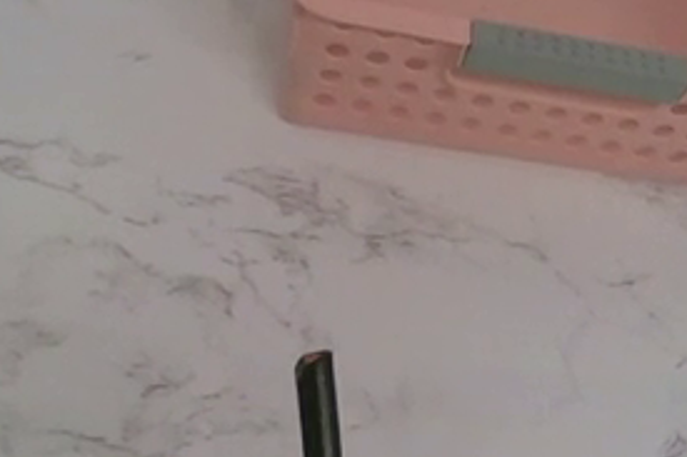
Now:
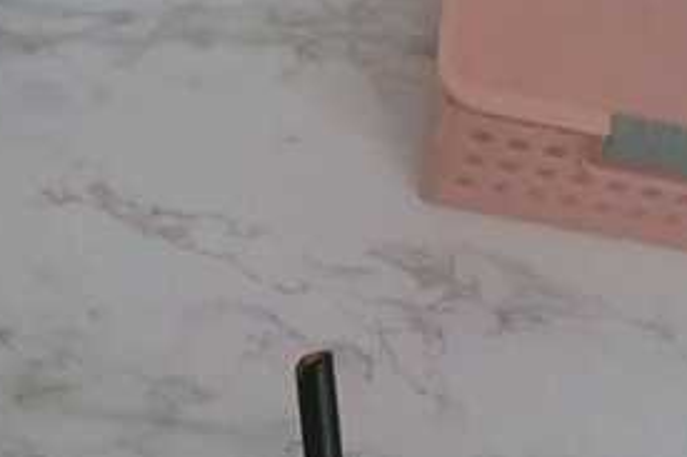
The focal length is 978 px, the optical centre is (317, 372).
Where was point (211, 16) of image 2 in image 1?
out of view
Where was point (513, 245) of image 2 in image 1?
[380, 166]
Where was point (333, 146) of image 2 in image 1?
[186, 63]
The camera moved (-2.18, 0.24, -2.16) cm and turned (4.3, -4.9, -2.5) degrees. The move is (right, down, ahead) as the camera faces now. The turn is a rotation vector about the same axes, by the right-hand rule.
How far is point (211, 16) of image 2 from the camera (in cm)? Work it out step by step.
Same point in image 1: out of view, so can't triangulate
Estimated depth ≈ 46.4 cm
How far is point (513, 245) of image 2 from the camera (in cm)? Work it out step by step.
Same point in image 1: (380, 166)
Lens distortion: small
With the camera's turn undone = (380, 166) rotated by (-4.3, 4.9, 2.5) degrees = (471, 245)
Disparity in x = 471 - 513 = -42 px
Pixels from centre = 471 - 317 = 154 px
Depth = (focal length · move right - pixels from centre · move ahead) / disparity = (978 · (-2.18) - 154 · (-2.16)) / (-42) = (-2132.04 - (-332.64)) / (-42) = -1799.4 / (-42) = 42.8 cm
